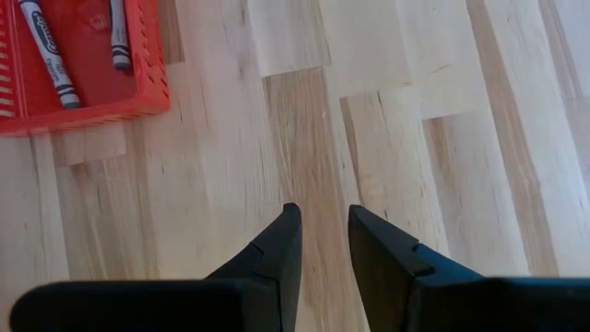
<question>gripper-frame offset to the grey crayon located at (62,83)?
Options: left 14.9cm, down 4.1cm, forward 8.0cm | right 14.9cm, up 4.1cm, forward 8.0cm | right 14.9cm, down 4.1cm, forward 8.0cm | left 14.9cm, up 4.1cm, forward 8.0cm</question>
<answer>left 14.9cm, up 4.1cm, forward 8.0cm</answer>
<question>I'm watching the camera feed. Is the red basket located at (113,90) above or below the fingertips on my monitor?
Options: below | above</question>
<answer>above</answer>
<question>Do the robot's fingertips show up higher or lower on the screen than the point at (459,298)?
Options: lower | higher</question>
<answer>higher</answer>
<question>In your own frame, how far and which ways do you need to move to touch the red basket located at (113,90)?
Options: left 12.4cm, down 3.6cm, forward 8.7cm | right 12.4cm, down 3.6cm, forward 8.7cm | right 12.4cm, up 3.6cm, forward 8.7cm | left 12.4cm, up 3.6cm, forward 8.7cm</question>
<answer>left 12.4cm, up 3.6cm, forward 8.7cm</answer>
